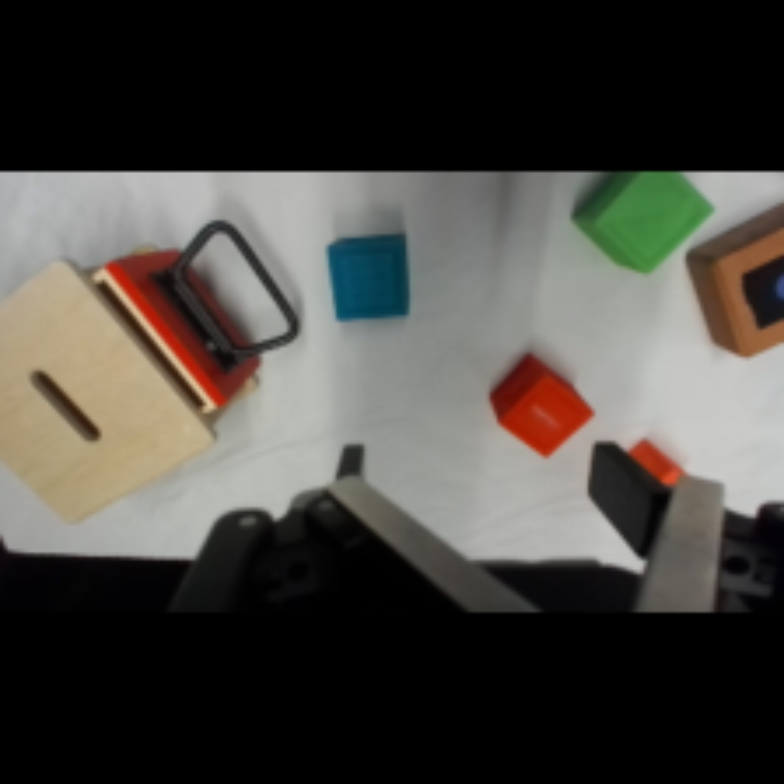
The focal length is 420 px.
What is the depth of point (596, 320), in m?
0.36
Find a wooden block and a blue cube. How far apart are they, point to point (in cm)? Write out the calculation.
Wooden block: at (743, 281), depth ≈ 30.6 cm
Blue cube: at (369, 278), depth ≈ 31.1 cm
Offset across the image ≈ 27.1 cm
Depth offset = 31.1 − 30.6 = 0.5 cm
Distance = √(offset across the image² + depth offset²) = √(27.1² + 0.5²) = 27.1 cm
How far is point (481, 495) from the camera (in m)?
0.44
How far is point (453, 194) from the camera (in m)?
0.33
